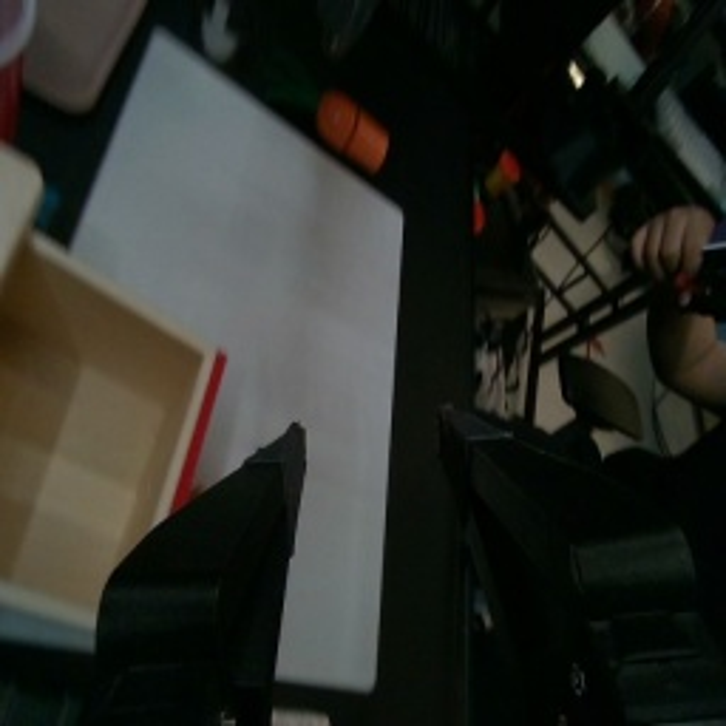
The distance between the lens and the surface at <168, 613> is 2.7 in.
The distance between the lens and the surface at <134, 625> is 2.7 in.
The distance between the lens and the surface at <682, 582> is 2.8 in.
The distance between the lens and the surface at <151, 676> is 2.7 in.
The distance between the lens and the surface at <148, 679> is 2.7 in.
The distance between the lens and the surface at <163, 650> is 2.7 in.
